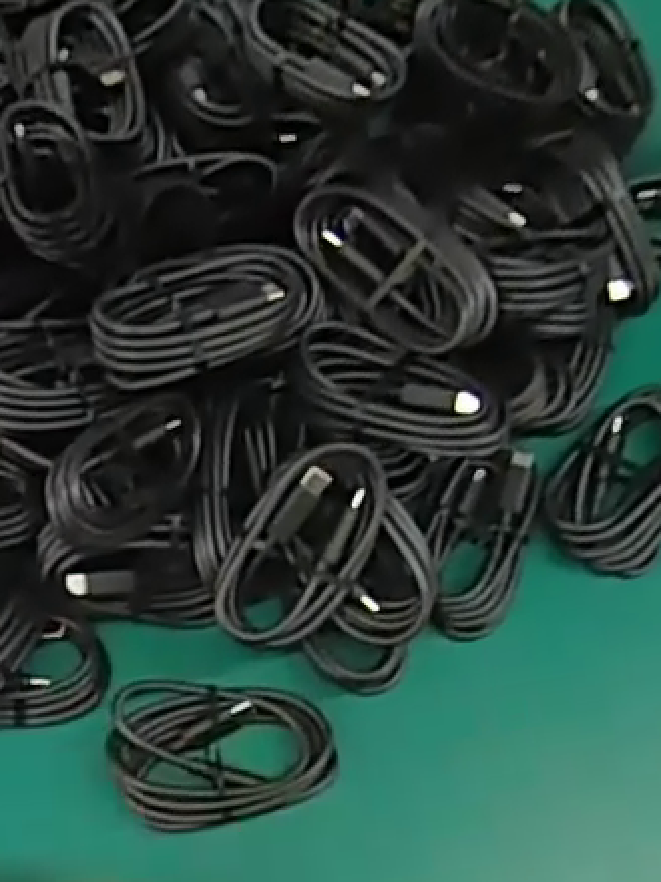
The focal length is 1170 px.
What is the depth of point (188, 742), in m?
0.402
